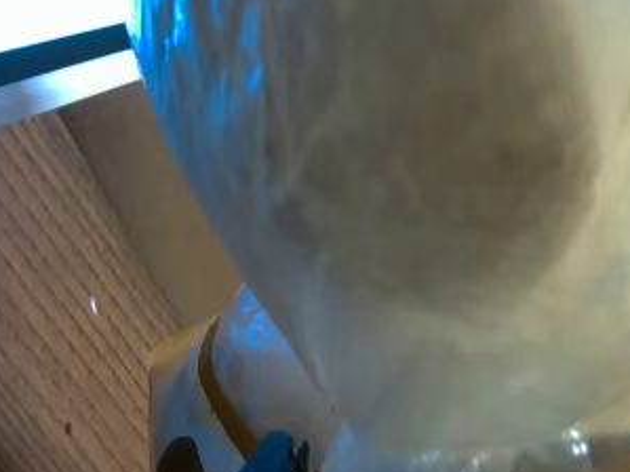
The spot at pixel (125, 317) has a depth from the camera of 267 mm.
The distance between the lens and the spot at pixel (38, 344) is 228 mm.
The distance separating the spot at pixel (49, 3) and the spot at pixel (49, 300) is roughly 112 mm.
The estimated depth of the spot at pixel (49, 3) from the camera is 154 mm.
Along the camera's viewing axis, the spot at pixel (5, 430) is 209 mm out.
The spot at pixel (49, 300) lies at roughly 236 mm from the camera.
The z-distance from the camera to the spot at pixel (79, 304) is 248 mm.
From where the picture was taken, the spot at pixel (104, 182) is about 276 mm away.
